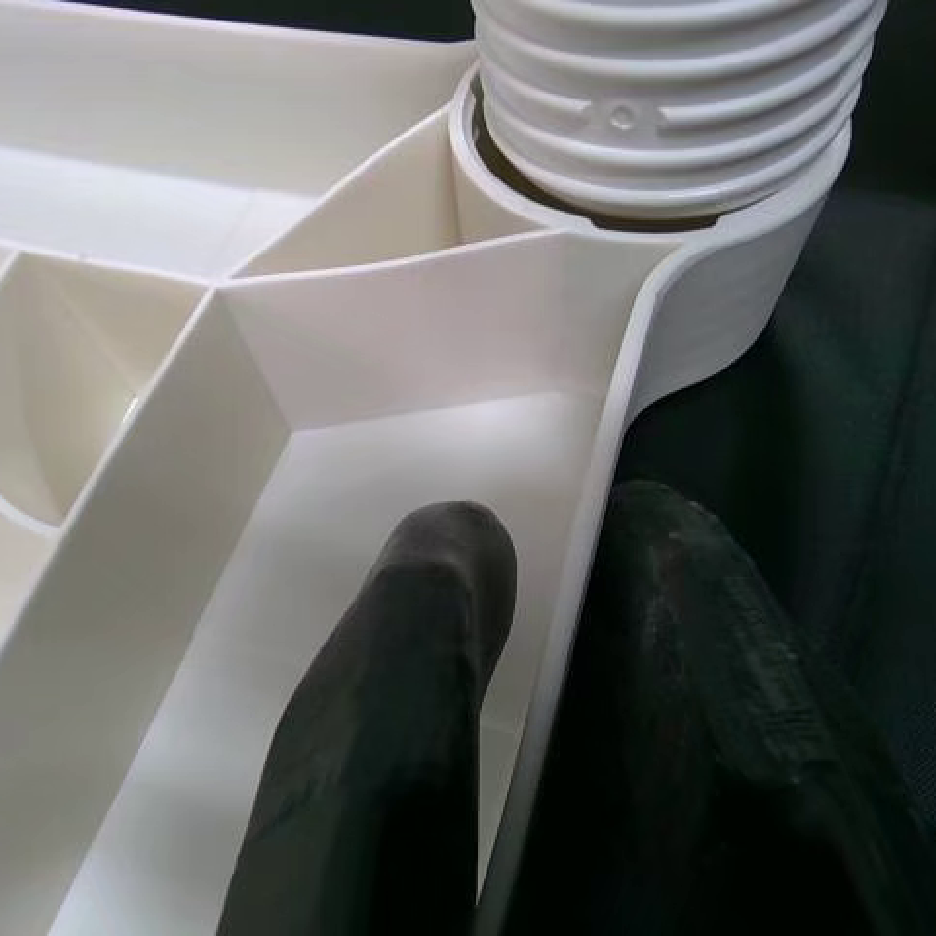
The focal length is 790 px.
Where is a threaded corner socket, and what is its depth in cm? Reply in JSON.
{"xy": [662, 117], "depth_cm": 9.2}
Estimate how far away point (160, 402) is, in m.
0.12
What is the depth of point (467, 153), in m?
0.12
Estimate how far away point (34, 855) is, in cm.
10.2
